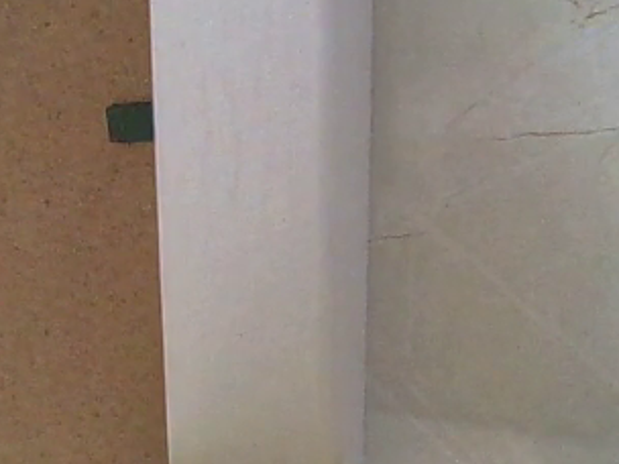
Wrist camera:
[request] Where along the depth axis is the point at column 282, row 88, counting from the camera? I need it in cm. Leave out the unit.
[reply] 8.2
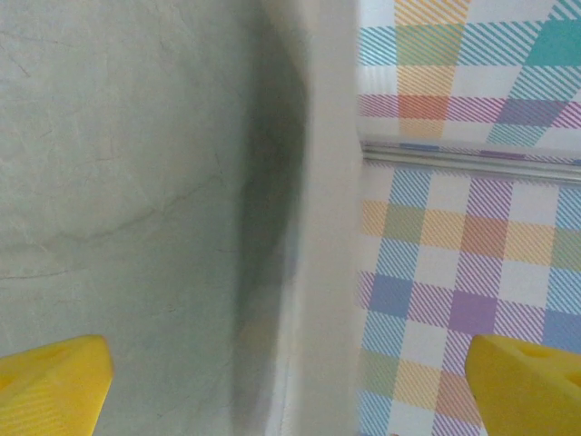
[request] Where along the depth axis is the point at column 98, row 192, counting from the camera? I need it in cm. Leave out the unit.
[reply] 17.6
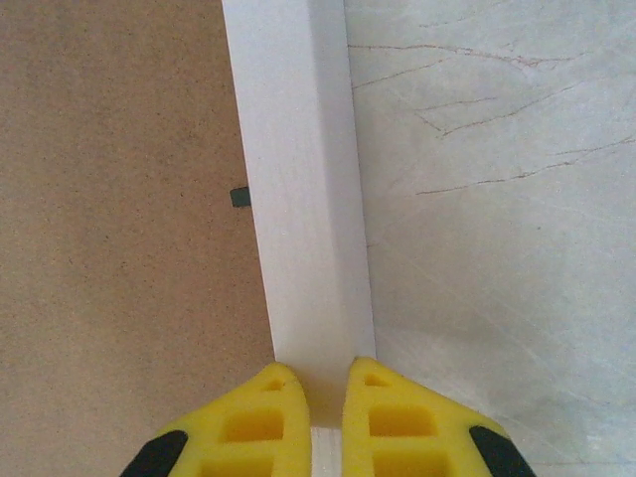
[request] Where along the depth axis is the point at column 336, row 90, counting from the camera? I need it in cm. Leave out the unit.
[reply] 8.7
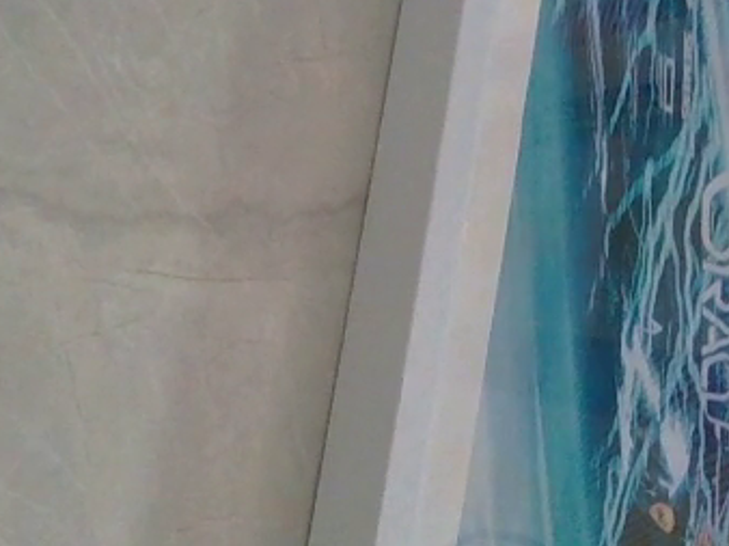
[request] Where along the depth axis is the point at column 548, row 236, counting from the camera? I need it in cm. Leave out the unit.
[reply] 26.3
